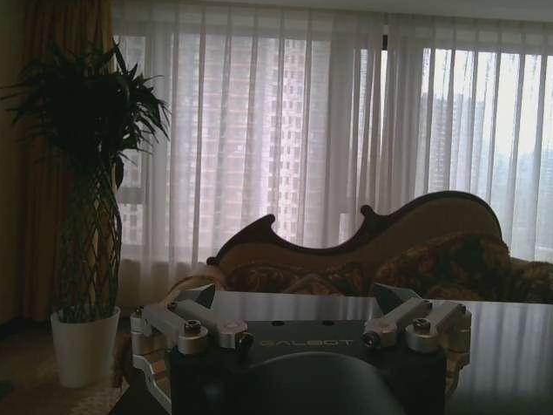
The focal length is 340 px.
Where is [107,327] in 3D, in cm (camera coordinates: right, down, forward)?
(-87.1, 61.8, 175.2)

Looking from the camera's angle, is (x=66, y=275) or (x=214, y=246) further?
(x=214, y=246)

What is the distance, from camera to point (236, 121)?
2.482 m

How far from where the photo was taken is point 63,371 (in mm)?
1699

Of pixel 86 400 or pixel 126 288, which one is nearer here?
pixel 86 400

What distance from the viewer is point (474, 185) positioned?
257.6 centimetres

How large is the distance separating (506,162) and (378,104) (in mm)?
1070

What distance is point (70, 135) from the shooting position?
5.526ft

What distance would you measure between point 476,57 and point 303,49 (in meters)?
1.301

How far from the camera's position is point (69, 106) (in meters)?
1.636

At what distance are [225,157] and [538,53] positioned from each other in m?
2.464

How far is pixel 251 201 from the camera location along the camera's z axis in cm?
250.6

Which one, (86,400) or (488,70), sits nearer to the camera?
(86,400)

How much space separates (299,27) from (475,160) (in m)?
1.641

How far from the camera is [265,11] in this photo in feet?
8.085

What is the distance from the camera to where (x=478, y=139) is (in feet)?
8.427

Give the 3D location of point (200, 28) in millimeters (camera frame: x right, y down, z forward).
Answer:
(-539, -1274, 2448)

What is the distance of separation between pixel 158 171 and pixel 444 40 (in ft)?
7.621

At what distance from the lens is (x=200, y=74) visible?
2454mm

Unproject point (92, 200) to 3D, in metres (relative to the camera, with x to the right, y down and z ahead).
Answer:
(-0.955, -0.034, 1.778)

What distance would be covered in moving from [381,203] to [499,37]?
59.82 inches
